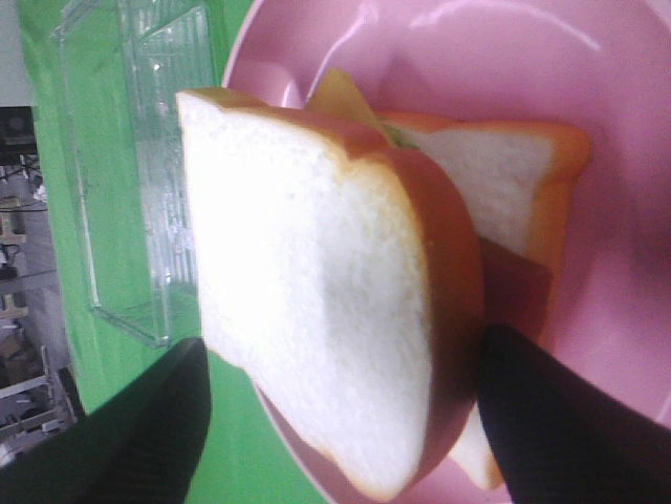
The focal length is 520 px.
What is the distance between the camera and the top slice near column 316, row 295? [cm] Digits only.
14.0
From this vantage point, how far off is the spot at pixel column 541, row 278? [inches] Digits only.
5.3
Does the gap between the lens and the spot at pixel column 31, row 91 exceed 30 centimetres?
yep
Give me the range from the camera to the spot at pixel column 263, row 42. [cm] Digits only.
20.1
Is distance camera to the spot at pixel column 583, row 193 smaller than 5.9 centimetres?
nope
